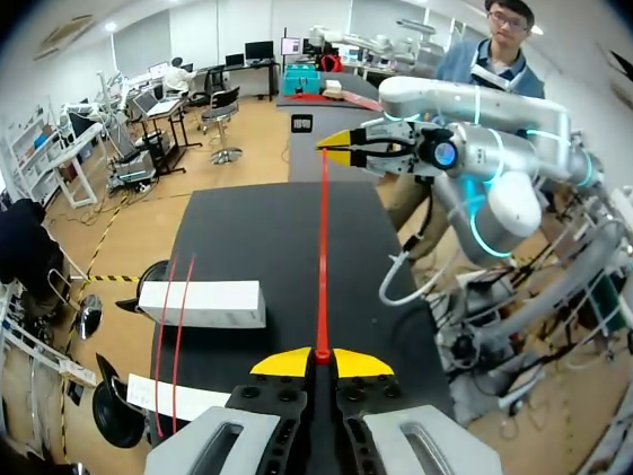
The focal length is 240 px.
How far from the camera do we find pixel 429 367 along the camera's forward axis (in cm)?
44.9

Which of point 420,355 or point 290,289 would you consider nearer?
point 420,355

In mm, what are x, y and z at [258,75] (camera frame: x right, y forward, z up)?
(-1147, 3788, 3178)

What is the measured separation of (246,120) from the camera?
3.24 m

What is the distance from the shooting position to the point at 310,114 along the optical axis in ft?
5.16

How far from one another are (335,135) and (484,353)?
128.7 centimetres

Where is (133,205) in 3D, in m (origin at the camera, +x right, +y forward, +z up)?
(-1.870, 1.905, 0.343)

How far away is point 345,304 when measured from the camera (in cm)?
55.9

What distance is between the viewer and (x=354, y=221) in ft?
2.44

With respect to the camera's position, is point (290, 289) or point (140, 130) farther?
point (140, 130)

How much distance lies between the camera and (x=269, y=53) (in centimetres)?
321.1

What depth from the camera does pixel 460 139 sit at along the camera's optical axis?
295 millimetres

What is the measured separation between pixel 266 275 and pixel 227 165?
7.036ft

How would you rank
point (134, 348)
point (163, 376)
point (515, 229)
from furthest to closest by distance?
point (134, 348) → point (163, 376) → point (515, 229)

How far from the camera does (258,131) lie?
2.96 m

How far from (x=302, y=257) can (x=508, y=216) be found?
19.68 inches

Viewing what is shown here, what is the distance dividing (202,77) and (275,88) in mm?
1510
